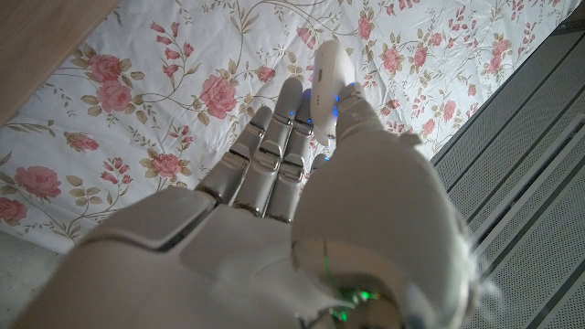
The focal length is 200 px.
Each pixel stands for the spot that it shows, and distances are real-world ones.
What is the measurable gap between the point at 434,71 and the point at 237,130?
625mm

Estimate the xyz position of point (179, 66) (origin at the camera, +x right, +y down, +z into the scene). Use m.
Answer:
(-0.247, -0.206, 0.429)

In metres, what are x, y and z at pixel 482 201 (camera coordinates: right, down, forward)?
(1.072, 0.160, 1.173)

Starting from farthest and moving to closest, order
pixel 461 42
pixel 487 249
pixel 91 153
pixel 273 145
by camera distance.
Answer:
pixel 487 249 → pixel 461 42 → pixel 91 153 → pixel 273 145

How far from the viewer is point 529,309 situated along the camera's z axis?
879 mm

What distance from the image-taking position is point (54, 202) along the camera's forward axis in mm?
417

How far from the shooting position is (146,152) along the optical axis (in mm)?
463

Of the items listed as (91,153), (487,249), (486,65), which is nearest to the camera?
(91,153)

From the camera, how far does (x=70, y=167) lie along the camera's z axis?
0.411 m

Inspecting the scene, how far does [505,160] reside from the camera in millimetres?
1207

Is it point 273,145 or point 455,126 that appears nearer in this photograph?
point 273,145

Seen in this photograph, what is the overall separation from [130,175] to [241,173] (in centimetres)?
49.0

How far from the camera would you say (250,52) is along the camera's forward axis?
469 millimetres

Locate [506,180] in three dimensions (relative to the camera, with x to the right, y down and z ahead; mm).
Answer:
(1193, 47, 1152)

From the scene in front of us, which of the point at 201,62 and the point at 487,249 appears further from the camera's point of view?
the point at 487,249

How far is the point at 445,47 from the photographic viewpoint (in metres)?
0.617

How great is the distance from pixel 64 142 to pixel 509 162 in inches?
73.87

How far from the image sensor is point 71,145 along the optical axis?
404mm

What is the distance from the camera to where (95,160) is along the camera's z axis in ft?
1.403

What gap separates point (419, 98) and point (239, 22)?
56.4 cm

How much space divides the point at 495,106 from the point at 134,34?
6.493 feet

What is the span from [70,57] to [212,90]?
0.783 ft

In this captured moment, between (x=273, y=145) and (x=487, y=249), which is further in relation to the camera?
(x=487, y=249)
